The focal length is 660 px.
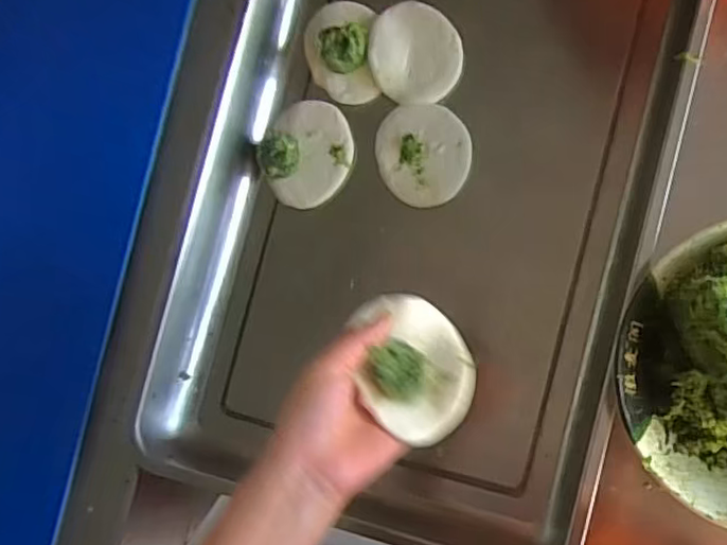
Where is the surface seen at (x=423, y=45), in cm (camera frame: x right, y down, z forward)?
(5.7, -19.3, 58.8)

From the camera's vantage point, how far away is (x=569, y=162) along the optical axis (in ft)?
1.812

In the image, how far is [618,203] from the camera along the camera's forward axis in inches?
20.63

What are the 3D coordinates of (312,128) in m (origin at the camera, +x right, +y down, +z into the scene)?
(-0.038, -0.123, 0.614)

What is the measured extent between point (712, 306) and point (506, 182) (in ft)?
0.750

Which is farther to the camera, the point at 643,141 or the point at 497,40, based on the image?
the point at 497,40

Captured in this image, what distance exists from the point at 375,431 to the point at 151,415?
25.1 centimetres

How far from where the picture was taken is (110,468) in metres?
0.603

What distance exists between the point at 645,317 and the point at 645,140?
6.05 inches

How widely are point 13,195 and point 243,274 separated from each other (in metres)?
0.243

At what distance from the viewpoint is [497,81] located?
579mm

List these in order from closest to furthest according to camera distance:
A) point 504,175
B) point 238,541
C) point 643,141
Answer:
point 238,541 → point 643,141 → point 504,175

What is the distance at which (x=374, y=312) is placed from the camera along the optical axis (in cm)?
43.5

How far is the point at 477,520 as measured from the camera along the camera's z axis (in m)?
0.503

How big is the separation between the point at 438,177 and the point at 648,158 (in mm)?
177

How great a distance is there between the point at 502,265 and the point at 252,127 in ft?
0.813

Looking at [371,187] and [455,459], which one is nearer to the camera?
[455,459]

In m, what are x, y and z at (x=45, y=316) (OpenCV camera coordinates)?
(-0.321, 0.051, 0.777)

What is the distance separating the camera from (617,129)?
1.755 feet

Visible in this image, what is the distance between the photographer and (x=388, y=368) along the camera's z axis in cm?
43.1

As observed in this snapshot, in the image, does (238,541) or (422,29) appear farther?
(422,29)

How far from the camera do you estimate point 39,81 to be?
2.306 feet

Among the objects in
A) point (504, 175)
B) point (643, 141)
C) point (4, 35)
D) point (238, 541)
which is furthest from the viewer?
point (4, 35)
